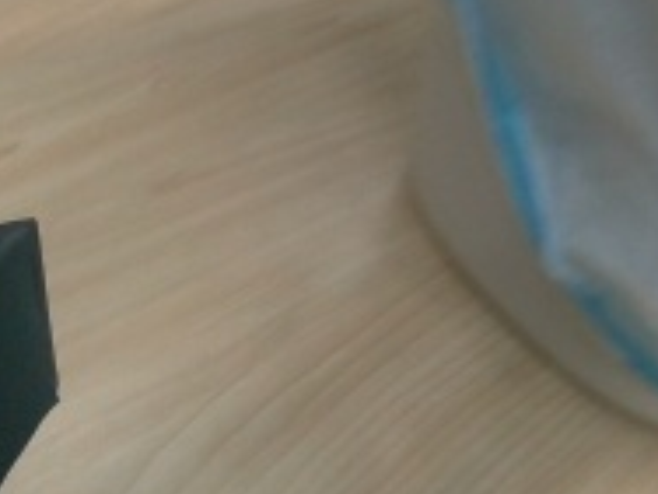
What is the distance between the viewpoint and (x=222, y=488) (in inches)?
9.43

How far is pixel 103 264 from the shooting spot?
289 mm

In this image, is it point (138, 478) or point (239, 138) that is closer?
point (138, 478)

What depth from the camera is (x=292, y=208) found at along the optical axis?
0.314 metres

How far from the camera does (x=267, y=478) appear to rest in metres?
0.243

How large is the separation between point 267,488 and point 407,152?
164mm

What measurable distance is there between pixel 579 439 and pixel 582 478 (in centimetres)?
1.4

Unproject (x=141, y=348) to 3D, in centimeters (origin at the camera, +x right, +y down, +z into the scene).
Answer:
(-6.5, 3.5, 26.8)

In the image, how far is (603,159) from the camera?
0.655 ft

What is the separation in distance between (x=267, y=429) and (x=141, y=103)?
6.71 inches

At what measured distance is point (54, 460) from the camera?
24.1 centimetres

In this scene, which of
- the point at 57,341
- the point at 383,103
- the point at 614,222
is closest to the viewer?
the point at 614,222

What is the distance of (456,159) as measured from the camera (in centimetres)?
27.3

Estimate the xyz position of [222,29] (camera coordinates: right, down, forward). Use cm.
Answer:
(-5.4, -11.1, 38.7)

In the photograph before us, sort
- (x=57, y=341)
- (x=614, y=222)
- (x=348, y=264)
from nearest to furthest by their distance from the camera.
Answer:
(x=614, y=222)
(x=57, y=341)
(x=348, y=264)

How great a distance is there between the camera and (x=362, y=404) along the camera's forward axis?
10.29 inches

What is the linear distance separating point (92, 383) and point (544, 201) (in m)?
0.159

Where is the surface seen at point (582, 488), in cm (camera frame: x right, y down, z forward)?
(8.3, 7.9, 24.8)

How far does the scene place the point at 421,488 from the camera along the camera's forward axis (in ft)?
0.801

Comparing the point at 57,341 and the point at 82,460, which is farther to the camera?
the point at 57,341

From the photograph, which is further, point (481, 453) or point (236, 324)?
point (236, 324)

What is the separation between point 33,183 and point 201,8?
142 mm

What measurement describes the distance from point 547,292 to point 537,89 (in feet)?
0.258
